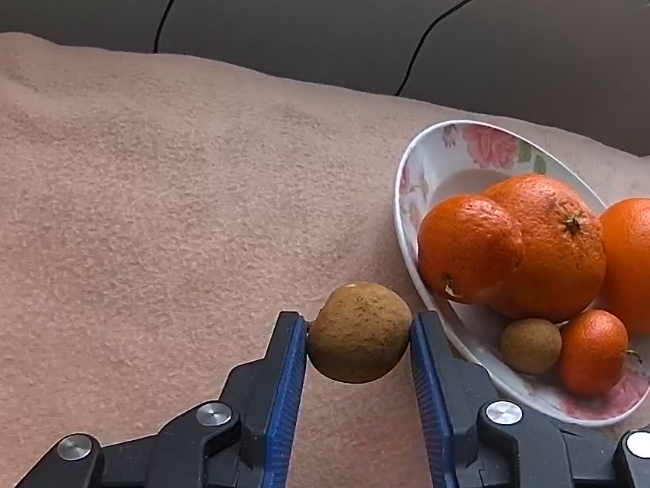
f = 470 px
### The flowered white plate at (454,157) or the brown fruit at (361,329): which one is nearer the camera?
The brown fruit, I think.

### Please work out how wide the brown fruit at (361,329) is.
Around 2.4 cm, I'd say.

